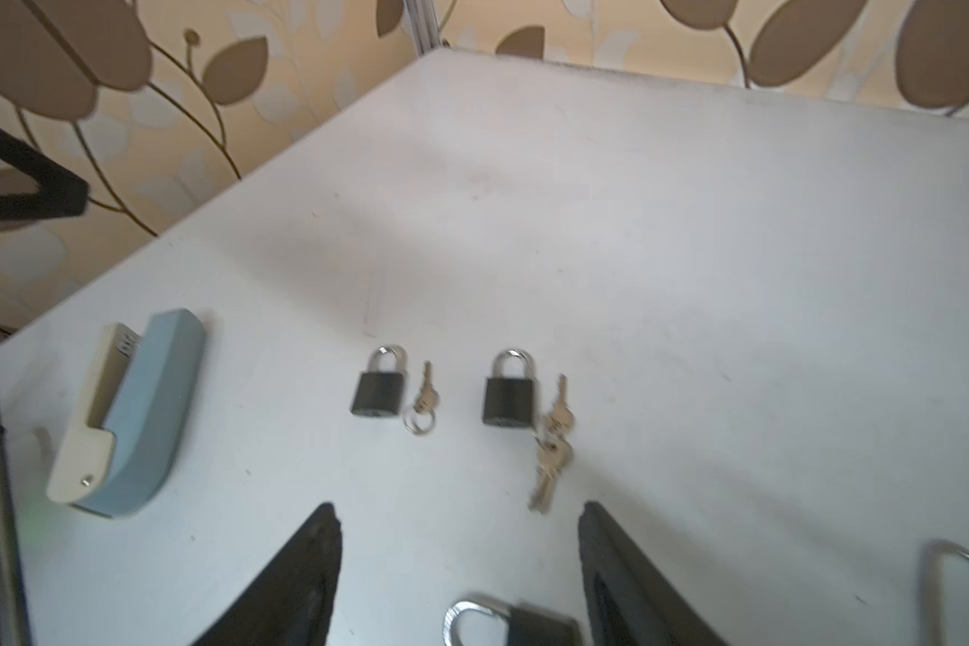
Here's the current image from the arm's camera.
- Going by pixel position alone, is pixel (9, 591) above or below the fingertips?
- Below
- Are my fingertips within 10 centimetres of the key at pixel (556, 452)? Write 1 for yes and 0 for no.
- 0
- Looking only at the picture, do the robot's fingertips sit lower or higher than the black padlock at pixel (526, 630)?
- Higher
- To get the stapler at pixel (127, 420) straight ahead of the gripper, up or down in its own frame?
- Down
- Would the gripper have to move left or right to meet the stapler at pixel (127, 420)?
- Left
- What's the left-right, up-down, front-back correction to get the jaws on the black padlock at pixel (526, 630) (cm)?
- Right by 3.1 centimetres, down by 11.3 centimetres, forward by 2.9 centimetres
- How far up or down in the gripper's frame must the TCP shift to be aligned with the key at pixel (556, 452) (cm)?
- Down by 8.3 centimetres
